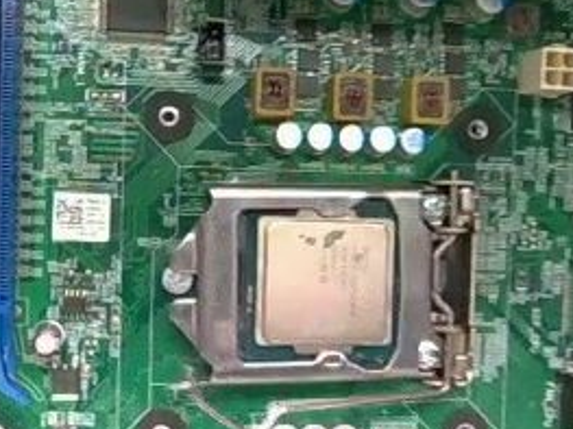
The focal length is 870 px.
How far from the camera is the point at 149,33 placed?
0.657ft

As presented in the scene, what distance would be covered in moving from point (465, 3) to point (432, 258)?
6.2 centimetres

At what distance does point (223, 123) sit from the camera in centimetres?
20.4

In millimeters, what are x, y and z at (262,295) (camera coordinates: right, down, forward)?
(-6, 19, 201)

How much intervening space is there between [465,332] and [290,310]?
44mm

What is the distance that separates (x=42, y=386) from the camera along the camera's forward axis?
199 millimetres

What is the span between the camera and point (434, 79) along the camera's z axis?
0.664 feet

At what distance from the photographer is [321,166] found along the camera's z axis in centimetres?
20.6

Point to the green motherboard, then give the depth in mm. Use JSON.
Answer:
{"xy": [107, 349], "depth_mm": 201}

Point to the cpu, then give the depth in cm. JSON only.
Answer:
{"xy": [323, 284], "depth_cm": 20.2}

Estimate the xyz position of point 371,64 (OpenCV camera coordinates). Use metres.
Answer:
(0.020, -0.036, 0.208)

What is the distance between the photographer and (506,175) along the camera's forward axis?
21.4cm

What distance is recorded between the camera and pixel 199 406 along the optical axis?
0.20 meters

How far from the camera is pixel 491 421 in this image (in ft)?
0.71

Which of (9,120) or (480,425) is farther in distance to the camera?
(480,425)

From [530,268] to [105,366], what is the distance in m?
0.11

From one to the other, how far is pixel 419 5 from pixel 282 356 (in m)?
0.09
